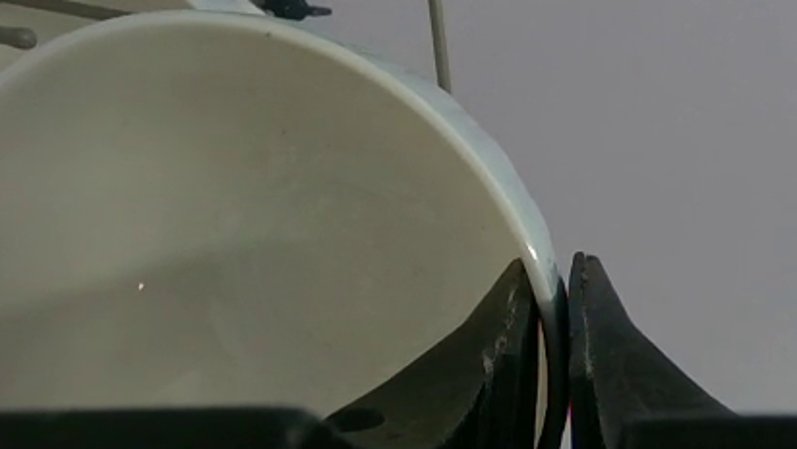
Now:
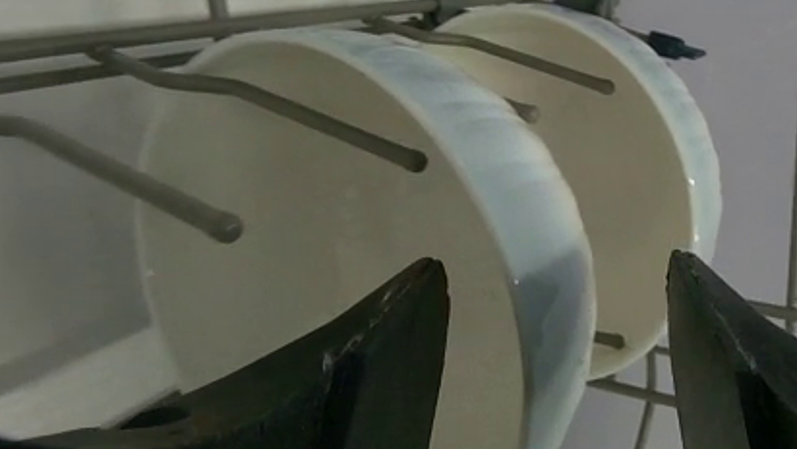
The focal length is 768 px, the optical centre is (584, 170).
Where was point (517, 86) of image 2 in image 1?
[64, 44]
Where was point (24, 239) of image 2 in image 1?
out of view
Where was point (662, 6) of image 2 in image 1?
out of view
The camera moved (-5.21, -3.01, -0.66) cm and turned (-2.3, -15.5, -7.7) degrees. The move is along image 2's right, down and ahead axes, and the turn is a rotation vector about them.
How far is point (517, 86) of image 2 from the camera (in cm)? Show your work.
In image 1: (64, 44)
Lens distortion: small
Without the rotation = (64, 44) rotated by (2.3, 15.5, 7.7) degrees = (342, -18)
Shift in x = 342 − 517 = -175 px
Pixels from centre = 342 − 584 = -242 px
Depth = (focal length × move right − pixels from centre × move ahead) ÷ shift = (768 × (-5.21) − (-242) × (-0.66)) ÷ (-175) = (-4001.28 − 159.72) ÷ (-175) = -4161 ÷ (-175) = 23.8 cm
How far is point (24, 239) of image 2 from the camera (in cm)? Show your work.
In image 1: out of view, so can't triangulate
Depth ≈ 18.0 cm
